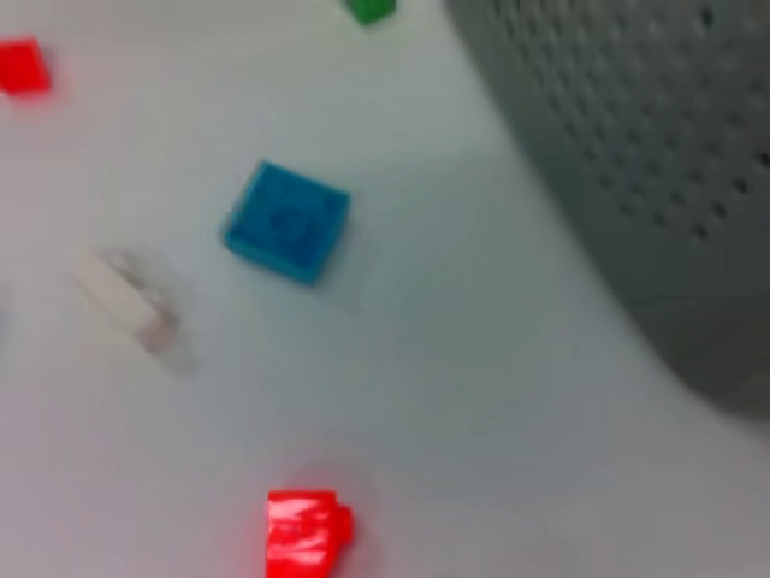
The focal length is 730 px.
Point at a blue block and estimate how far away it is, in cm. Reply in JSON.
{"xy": [288, 219], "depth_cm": 22.8}
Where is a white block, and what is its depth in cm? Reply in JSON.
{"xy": [130, 295], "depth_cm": 21.8}
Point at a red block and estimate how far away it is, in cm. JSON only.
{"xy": [307, 530], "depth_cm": 18.5}
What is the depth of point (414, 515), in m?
0.204
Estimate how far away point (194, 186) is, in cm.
24.2
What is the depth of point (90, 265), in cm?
22.2
